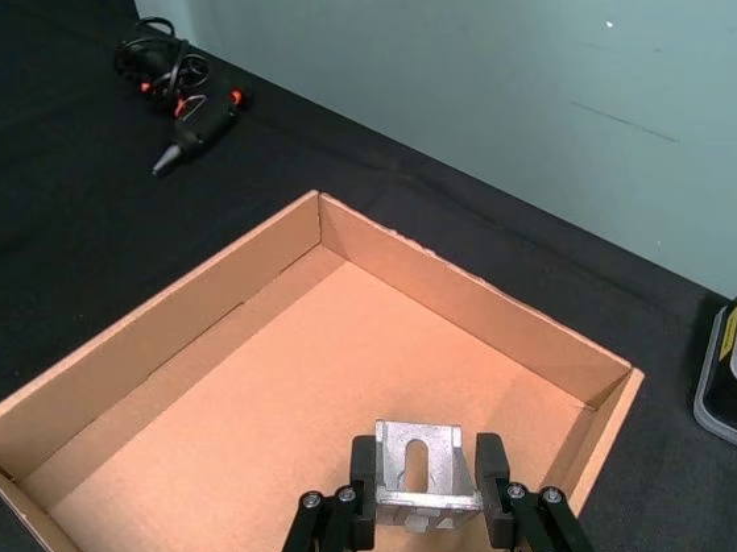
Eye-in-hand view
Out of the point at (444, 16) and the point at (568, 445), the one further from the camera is the point at (444, 16).
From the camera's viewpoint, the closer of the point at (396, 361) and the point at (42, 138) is the point at (396, 361).
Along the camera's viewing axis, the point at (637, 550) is 22 cm out.
